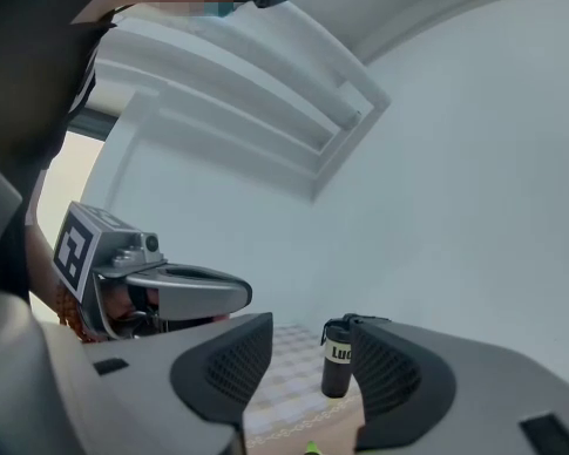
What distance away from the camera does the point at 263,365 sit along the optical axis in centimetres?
9.6

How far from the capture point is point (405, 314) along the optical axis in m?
0.442

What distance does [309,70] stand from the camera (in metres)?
0.664

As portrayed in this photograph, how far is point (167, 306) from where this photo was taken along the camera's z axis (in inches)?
4.86

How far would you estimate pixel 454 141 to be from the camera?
0.397 meters

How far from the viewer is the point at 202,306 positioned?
13.5 cm

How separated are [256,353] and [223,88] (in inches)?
43.93

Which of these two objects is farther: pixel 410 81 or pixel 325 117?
pixel 325 117

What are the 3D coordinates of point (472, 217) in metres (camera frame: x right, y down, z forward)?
(0.517, -0.031, 0.333)

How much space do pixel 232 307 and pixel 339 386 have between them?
40.2 centimetres

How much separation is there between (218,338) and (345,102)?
1.069m

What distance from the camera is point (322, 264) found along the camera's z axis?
841 mm

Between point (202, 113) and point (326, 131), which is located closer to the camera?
point (202, 113)

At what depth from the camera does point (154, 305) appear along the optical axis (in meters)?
0.129

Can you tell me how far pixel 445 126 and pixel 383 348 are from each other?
2.500 feet

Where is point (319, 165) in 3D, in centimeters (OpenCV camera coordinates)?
(21.4, -38.9, 106.3)

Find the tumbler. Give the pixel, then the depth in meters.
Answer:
(338,364), 0.335 meters

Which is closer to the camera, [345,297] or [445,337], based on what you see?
[445,337]
